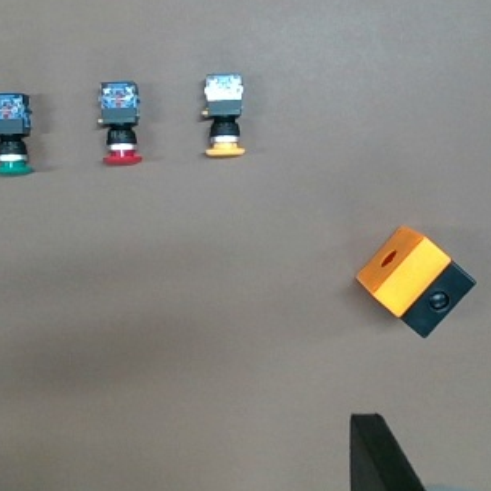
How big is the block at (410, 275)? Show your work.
Actual size ≈ 8.9 cm
Opposite edges: (380, 248), (449, 311)
Size in pixels = sqrt((449 - 380)^2 + (311 - 248)^2) = 93 px
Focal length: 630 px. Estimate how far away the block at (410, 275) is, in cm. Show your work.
Distance from the camera = focal length * actual size / size in pixels = 630 * 8.9 / 93 = 60.3 cm
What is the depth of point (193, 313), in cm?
65.0
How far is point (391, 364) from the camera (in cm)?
65.3
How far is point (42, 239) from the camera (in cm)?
64.4
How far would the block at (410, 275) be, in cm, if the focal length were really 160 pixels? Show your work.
Distance from the camera = focal length * actual size / size in pixels = 160 * 8.9 / 93 = 15.3 cm
